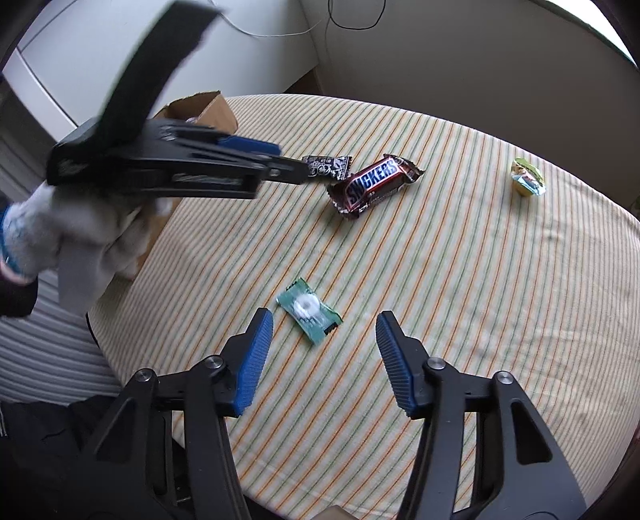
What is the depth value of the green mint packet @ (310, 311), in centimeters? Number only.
17.0

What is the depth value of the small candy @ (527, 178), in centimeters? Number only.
15.4

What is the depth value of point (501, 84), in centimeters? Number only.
35.9

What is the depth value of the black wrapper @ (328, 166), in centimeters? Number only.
21.6

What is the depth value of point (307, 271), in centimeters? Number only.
18.7

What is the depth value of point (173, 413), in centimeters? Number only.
15.5

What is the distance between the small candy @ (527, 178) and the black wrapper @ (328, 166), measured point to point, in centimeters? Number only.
18.7

